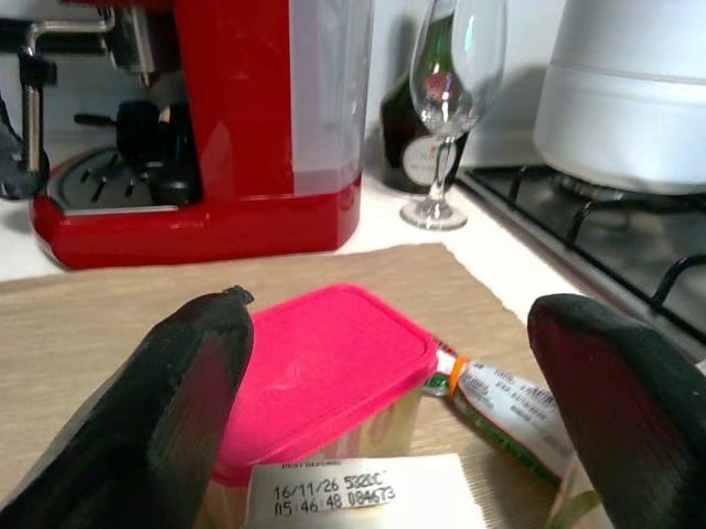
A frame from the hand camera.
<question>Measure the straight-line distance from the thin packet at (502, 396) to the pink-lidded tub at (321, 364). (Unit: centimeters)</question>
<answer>9 centimeters</answer>
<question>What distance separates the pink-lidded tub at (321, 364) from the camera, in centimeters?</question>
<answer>16 centimeters</answer>
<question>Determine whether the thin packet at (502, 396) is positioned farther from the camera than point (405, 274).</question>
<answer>no</answer>
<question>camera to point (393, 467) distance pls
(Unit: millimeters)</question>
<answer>96 millimeters</answer>
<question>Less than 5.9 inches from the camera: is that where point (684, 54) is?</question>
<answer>no</answer>
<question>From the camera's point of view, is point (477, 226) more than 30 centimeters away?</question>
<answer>yes</answer>
